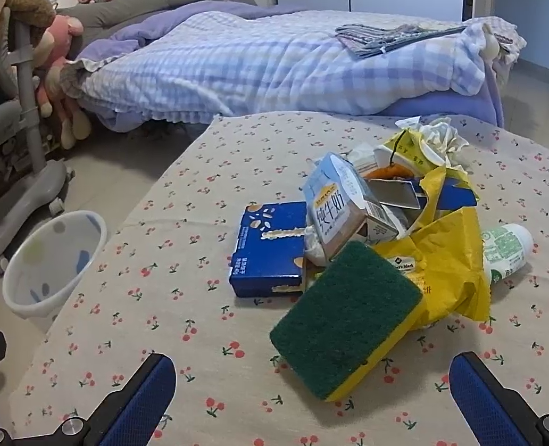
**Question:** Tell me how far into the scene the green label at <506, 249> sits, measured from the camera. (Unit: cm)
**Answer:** From the lens, the green label at <506, 249> is about 22.7 cm away.

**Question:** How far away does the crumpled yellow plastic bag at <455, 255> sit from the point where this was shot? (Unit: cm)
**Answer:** The distance from the camera to the crumpled yellow plastic bag at <455, 255> is 18.3 cm.

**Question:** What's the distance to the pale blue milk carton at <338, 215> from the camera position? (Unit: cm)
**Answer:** The pale blue milk carton at <338, 215> sits 24.8 cm from the camera.

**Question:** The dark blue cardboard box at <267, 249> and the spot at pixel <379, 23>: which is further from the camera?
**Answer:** Of the dark blue cardboard box at <267, 249> and the spot at pixel <379, 23>, the one sitting further away is the spot at pixel <379, 23>.

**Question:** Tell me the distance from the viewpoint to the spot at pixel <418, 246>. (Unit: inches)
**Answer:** Measured from the camera, the spot at pixel <418, 246> is 8.2 in away.

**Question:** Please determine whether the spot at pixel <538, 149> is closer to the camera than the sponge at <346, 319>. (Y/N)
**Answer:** N

